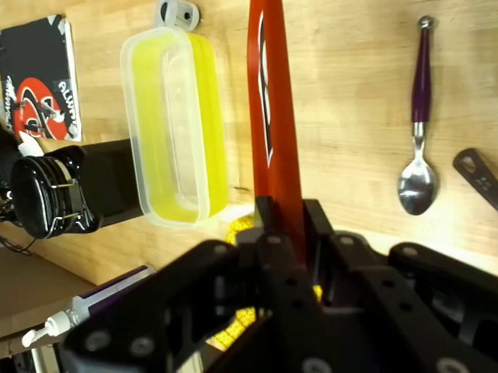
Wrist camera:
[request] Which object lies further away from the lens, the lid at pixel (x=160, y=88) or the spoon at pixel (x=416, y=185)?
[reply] The lid
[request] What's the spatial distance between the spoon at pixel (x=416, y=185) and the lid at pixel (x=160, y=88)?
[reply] 33.7 centimeters
